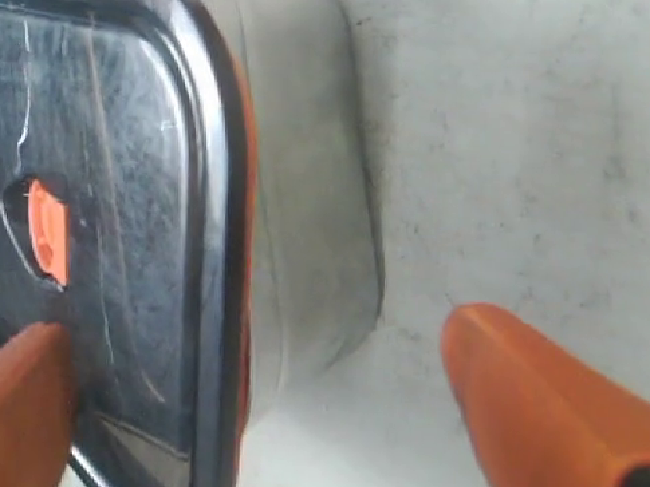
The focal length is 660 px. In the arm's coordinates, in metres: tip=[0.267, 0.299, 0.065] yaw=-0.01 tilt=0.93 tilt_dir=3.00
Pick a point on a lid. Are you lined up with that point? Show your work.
Lid: pixel (148, 226)
Spot straight below the gripper: (513, 279)
Offset right in the image: about -0.040 m
Offset up in the image: about 0.017 m
Image right, in the arm's axes = (cos(yaw), sin(yaw)) = (cos(-0.01), sin(-0.01)) = (1.000, -0.010)
Image up, in the arm's axes = (-sin(yaw), cos(yaw)) = (0.010, 1.000)
Move = offset right * image right + offset up * image up = -0.040 * (1.000, -0.010) + 0.017 * (0.010, 1.000) = (-0.040, 0.017) m
Target = tip + move = (0.267, 0.299) + (-0.040, 0.017) = (0.227, 0.316) m
Length of the move = sqrt((-0.040)^2 + 0.017^2) = 0.043 m
Lined up (within 0.02 m)? 0.043 >= 0.02, so no
